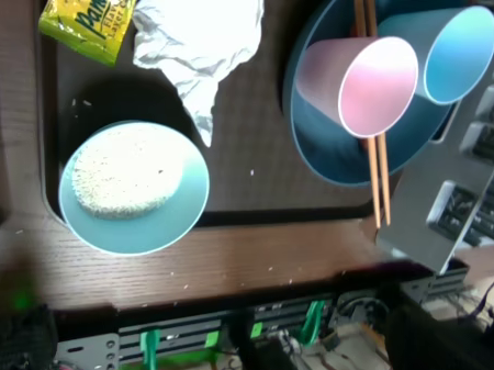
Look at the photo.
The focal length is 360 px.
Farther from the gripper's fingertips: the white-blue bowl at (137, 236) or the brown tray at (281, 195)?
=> the brown tray
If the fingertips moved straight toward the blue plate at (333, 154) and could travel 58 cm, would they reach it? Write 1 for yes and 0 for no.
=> 1
